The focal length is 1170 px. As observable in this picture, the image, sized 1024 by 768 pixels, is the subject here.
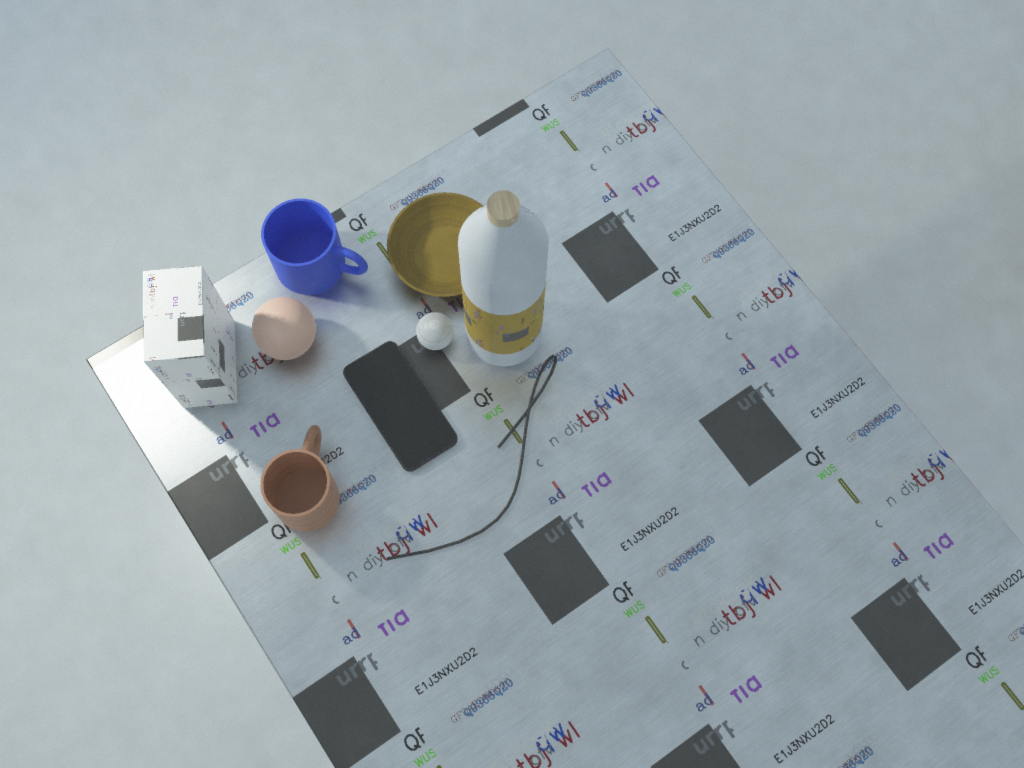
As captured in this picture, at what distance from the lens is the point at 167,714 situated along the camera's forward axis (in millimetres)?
1797

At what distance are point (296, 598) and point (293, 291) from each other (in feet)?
1.171

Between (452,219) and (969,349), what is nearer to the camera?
(452,219)

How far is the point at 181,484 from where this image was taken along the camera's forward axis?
1291 mm

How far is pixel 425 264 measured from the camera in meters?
1.374

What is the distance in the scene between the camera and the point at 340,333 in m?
1.350

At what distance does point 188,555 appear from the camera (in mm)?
1876

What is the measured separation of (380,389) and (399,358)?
0.042m

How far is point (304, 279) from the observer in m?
1.324

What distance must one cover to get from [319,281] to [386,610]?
0.380 metres

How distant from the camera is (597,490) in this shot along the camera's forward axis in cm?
129.1

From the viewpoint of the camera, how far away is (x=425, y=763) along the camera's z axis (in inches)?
47.17

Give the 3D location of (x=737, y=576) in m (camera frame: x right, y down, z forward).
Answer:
(0.243, 0.208, 1.261)

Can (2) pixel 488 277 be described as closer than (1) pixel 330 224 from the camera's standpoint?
Yes

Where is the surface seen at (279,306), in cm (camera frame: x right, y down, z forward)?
(-25.6, -8.5, 128.6)

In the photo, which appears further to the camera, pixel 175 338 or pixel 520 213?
pixel 175 338

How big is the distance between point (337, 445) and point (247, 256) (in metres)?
0.839
